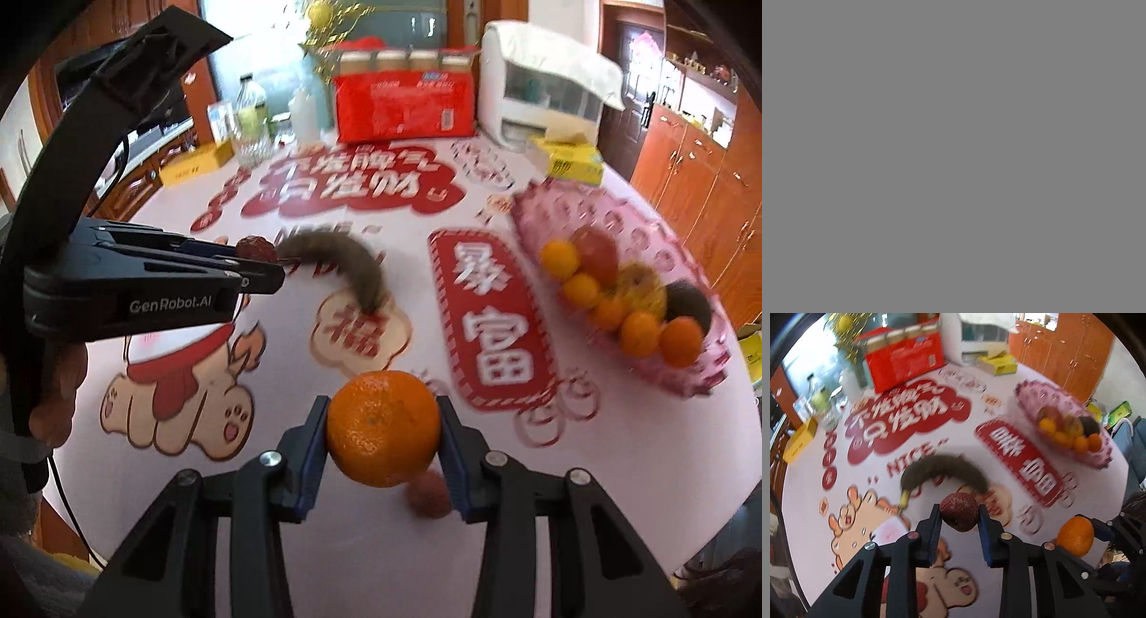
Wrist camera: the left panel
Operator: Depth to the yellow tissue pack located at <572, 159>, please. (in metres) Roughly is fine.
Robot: 0.37 m.
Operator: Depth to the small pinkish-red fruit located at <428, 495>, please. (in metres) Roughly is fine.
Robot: 0.14 m.
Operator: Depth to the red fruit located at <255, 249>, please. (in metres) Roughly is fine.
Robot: 0.16 m.
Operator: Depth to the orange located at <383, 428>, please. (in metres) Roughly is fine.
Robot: 0.09 m.
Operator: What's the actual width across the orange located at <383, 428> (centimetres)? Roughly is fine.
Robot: 4 cm.
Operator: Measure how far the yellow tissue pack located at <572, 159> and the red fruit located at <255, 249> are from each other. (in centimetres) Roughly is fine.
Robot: 52 cm.
